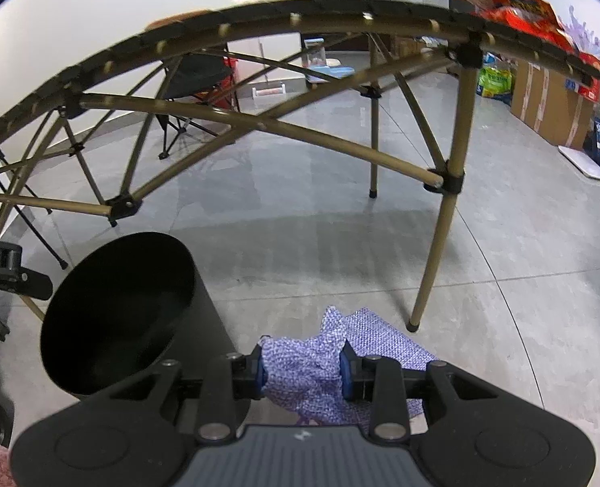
**Question:** The spot at pixel <399, 184> vs the spot at pixel <155, 261>, which is nearer the lens? Use a full sentence.
**Answer:** Depth-wise, of the spot at pixel <399, 184> and the spot at pixel <155, 261>, the nearer is the spot at pixel <155, 261>.

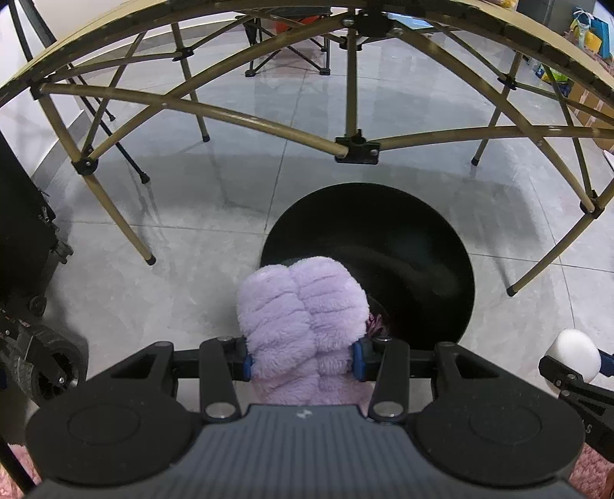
**Question:** The spot at pixel <386, 245> vs the spot at pixel <246, 189>, which is nearer the lens? Use a full sentence.
**Answer:** Depth-wise, of the spot at pixel <386, 245> and the spot at pixel <246, 189>, the nearer is the spot at pixel <386, 245>.

